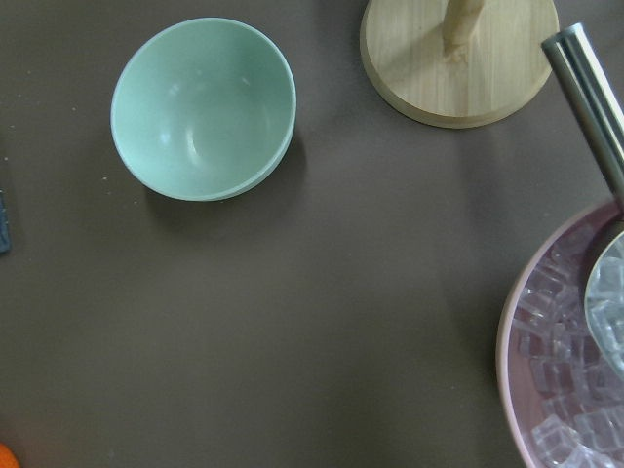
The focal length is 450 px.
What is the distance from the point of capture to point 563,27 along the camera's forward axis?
0.34 meters

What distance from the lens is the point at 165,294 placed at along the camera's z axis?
352mm

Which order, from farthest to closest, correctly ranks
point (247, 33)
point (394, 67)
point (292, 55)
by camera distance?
point (292, 55) > point (394, 67) > point (247, 33)

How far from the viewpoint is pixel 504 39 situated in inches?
13.23

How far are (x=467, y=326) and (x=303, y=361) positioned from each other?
0.397 feet

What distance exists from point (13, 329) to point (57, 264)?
0.06 metres

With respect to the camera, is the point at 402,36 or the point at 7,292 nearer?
the point at 402,36

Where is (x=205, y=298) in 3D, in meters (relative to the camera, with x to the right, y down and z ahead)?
(-0.083, 0.051, 0.348)

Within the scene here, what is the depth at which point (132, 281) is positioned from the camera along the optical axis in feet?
1.17

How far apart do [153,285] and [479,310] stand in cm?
24.7

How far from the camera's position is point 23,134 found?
0.39 meters

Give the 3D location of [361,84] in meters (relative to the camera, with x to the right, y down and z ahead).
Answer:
(0.039, -0.118, 0.357)

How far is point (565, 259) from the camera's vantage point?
0.24 meters

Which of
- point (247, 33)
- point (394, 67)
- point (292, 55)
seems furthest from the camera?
point (292, 55)

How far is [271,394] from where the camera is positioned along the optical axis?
0.33m

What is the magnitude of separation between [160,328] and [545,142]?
0.32m

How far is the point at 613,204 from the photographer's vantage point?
224 mm

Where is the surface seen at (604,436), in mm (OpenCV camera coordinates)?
(165, 115, 252)

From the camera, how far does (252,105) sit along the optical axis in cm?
35.2

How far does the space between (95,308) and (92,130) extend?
0.492 ft

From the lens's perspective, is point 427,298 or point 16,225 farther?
point 16,225

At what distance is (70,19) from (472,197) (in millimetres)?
379

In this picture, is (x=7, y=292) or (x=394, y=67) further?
(x=7, y=292)
